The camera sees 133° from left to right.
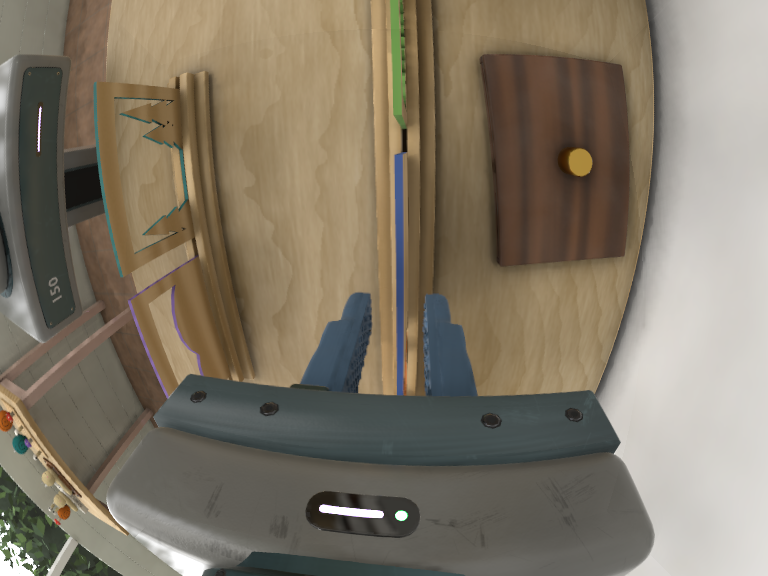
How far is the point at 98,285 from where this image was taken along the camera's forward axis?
4.416 feet

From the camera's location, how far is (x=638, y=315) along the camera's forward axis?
0.946 feet

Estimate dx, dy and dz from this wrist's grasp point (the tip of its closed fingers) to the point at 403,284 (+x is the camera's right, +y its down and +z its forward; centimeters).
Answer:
(0.4, -1.3, 1.6)

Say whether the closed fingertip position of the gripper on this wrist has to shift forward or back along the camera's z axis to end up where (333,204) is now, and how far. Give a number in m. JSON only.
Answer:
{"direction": "forward", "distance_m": 0.123}

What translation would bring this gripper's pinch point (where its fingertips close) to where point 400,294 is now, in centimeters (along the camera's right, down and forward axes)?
(0.2, -0.8, 1.8)

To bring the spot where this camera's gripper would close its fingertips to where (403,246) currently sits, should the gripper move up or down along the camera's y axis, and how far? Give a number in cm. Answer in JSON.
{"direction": "up", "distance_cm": 3.3}

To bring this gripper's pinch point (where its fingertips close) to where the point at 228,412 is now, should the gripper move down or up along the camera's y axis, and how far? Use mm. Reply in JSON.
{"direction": "down", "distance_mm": 18}

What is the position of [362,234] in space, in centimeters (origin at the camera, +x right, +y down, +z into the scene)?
(-2.0, -4.9, 29.6)

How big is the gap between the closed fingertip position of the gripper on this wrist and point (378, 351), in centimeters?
19.3

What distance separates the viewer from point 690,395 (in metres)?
0.191

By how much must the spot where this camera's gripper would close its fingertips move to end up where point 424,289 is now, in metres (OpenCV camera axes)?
(0.031, -0.010, 0.141)

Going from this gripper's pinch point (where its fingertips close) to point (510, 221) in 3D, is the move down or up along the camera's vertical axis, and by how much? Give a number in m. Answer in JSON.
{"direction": "up", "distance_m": 0.068}

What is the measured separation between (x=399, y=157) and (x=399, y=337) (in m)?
0.101

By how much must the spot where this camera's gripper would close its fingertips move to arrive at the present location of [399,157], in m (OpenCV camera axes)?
(0.001, -0.075, -0.012)

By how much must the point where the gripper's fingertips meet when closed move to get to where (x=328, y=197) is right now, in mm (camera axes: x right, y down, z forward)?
(-57, -92, 121)

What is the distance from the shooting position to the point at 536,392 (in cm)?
35.5

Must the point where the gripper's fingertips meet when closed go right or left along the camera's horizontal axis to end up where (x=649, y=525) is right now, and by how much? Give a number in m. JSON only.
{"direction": "right", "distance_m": 0.041}

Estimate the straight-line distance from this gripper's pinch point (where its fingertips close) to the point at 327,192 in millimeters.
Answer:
164
